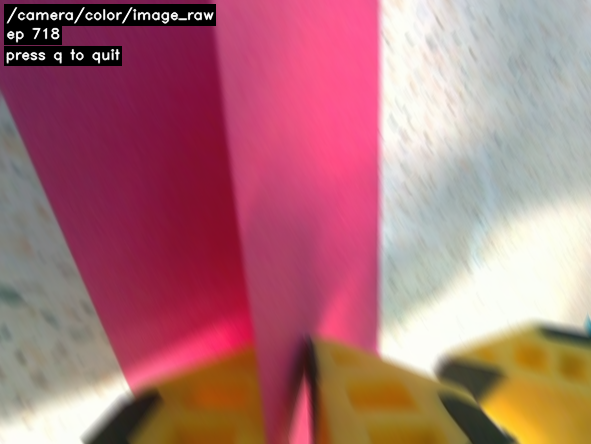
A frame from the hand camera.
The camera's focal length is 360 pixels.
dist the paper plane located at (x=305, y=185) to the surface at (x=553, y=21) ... 0.17 m
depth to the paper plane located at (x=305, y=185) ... 0.09 m
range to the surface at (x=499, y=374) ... 0.12 m
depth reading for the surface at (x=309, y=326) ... 0.10 m
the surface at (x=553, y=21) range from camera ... 0.17 m
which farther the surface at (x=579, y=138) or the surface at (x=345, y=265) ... the surface at (x=579, y=138)
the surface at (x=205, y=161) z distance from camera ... 0.07 m
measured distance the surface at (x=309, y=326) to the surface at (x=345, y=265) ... 0.03 m
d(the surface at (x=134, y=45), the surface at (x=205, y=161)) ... 0.02 m
